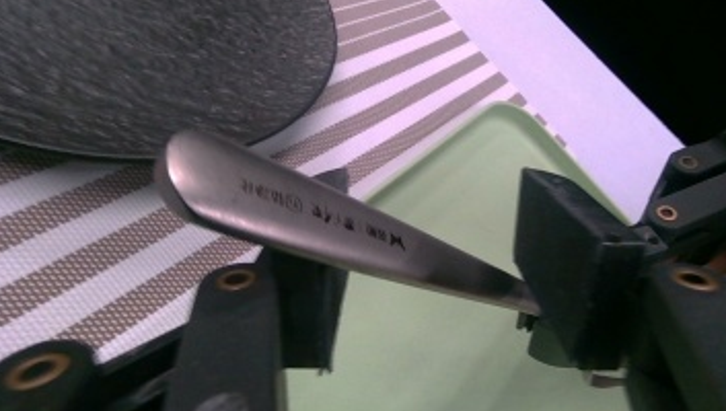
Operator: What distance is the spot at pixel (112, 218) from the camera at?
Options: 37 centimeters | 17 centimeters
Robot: 17 centimeters
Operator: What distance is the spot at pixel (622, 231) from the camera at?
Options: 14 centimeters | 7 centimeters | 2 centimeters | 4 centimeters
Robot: 7 centimeters
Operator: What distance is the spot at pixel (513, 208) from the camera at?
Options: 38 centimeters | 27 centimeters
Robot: 27 centimeters
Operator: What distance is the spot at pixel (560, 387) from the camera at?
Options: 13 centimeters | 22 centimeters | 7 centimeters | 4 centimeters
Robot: 22 centimeters
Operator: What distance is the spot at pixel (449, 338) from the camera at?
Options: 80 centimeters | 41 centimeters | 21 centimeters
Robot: 21 centimeters
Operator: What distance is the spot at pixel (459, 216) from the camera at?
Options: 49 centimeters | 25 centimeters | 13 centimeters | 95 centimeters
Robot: 25 centimeters
